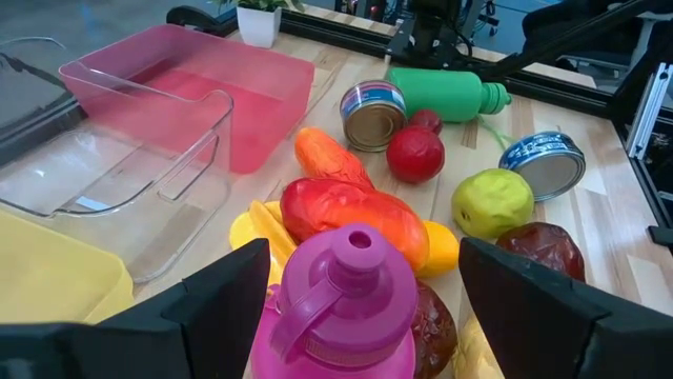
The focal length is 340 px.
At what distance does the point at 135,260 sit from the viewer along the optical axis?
0.304 meters

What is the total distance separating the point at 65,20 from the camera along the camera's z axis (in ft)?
8.232

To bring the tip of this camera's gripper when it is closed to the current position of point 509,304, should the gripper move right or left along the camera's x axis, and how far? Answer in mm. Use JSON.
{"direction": "right", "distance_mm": 31}

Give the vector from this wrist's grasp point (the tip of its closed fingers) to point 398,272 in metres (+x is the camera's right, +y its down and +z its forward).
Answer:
(0.010, 0.008, 0.006)

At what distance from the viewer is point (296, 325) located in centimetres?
10.0

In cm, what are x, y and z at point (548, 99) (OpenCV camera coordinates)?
(38.0, -16.9, 61.1)

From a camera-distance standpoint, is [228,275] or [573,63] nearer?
[228,275]

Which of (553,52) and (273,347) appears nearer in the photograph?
(273,347)

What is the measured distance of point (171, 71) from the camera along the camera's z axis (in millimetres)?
536

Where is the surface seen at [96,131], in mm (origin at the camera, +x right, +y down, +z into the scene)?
(-300, -77, 417)

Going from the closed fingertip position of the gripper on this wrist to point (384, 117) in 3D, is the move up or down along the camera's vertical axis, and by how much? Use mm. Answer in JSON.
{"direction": "up", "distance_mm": 111}

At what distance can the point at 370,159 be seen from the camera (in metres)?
0.443

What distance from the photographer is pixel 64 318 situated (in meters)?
0.261

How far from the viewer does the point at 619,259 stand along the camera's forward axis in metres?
0.373

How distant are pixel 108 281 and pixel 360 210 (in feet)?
0.651

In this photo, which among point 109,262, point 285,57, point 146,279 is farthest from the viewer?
point 285,57

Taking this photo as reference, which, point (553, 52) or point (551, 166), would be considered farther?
point (553, 52)

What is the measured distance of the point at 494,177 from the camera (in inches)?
13.24

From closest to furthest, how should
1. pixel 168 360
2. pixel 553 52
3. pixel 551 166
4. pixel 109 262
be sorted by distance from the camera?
pixel 168 360
pixel 109 262
pixel 551 166
pixel 553 52

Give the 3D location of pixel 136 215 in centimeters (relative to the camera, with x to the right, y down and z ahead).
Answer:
(-20.2, 2.2, 33.7)

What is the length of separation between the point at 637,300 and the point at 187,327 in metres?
0.437

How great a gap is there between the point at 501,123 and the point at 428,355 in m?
0.442

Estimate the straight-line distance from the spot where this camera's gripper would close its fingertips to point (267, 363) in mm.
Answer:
63

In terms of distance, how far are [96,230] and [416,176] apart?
1.095 ft

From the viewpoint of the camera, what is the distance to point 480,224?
0.338 m

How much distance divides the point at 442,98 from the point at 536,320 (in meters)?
0.446

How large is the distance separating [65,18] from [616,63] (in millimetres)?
3641
